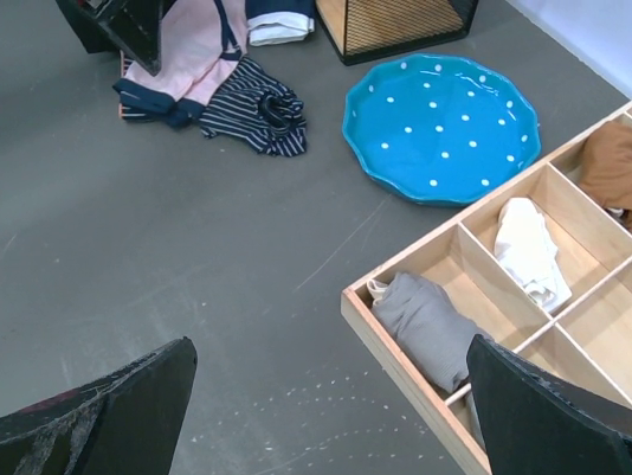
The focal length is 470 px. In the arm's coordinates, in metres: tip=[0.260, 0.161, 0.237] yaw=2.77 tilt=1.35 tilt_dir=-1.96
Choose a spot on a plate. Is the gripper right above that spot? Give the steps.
Plate: pixel (439, 127)
Where the gripper would land: (320, 452)
Offset right in the image ~ 0.116 m
Offset up in the image ~ 0.316 m
Image right, in the arm's axes = (cos(yaw), sin(yaw)) = (cos(2.77), sin(2.77)) = (-0.932, 0.363)
Image up, in the arm's axes = (-sin(yaw), cos(yaw)) = (-0.363, -0.932)
Move = offset right * image right + offset up * image up = 0.116 * (-0.932, 0.363) + 0.316 * (-0.363, -0.932) = (-0.223, -0.252) m
New position = tip + move = (0.260, 0.161) + (-0.223, -0.252) = (0.037, -0.091) m
Distance to move = sqrt((-0.223)**2 + (-0.252)**2) = 0.337 m
Lined up (within 0.02 m)? 0.337 >= 0.02, so no
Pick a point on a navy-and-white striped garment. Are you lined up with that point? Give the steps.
Navy-and-white striped garment: pixel (252, 107)
Where the gripper would land: (320, 452)
Offset right in the image ~ -0.076 m
Offset up in the image ~ 0.329 m
Image right, in the arm's axes = (cos(yaw), sin(yaw)) = (cos(2.77), sin(2.77)) = (-0.932, 0.363)
Image up, in the arm's axes = (-sin(yaw), cos(yaw)) = (-0.363, -0.932)
Move = offset right * image right + offset up * image up = -0.076 * (-0.932, 0.363) + 0.329 * (-0.363, -0.932) = (-0.049, -0.334) m
New position = tip + move = (0.260, 0.161) + (-0.049, -0.334) = (0.211, -0.173) m
Distance to move = sqrt((-0.049)**2 + (-0.334)**2) = 0.338 m
Lined up (within 0.02 m)? 0.338 >= 0.02, so no
